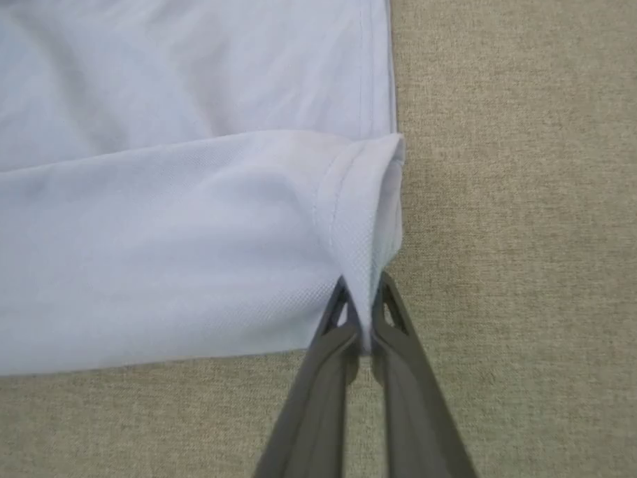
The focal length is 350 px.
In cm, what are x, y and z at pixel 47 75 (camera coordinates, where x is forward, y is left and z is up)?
(21.5, 15.7, 9.5)

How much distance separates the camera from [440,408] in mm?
59

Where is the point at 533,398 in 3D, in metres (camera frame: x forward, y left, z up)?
(0.133, -0.089, -0.067)

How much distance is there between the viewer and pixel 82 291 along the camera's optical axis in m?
0.17

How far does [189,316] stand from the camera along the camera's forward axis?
0.506 feet

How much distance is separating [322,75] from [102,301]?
0.513ft

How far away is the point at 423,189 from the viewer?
0.17m

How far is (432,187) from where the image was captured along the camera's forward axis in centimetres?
16.5

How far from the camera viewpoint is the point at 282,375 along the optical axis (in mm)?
158

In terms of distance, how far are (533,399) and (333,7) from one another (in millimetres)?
235

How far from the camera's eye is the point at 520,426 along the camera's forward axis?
0.13 metres

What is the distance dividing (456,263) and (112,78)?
0.22 metres

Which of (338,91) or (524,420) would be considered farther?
(338,91)

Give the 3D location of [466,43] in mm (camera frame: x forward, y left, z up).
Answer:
(190, -86, 115)

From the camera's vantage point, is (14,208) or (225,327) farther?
(14,208)

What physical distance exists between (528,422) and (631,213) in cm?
10.9

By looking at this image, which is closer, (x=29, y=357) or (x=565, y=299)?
(x=565, y=299)

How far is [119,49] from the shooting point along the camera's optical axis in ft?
0.71

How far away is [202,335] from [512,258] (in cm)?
14.0

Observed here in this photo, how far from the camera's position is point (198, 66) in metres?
0.20

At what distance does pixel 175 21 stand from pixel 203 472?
0.25 m
